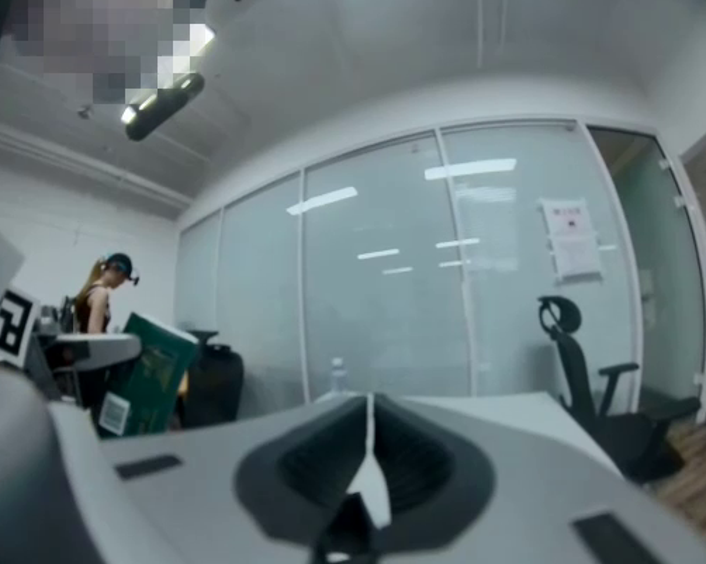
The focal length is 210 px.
1. Depth estimate for the spot at (492,258), please.
~103 centimetres
2. What's the camera depth reading for the spot at (363,179)?
~145 centimetres
3. How far is the spot at (508,191) from me, looking through this camera?
~103 centimetres
4. The spot at (495,322) — depth?
~97 centimetres
5. Taking depth into account, what's the distance between the spot at (214,398) and the spot at (312,377)?
~76 centimetres
6. Give me the depth of the spot at (214,398).
~72 centimetres
7. Can you tell how far the spot at (232,265) is from the camera?
~192 centimetres
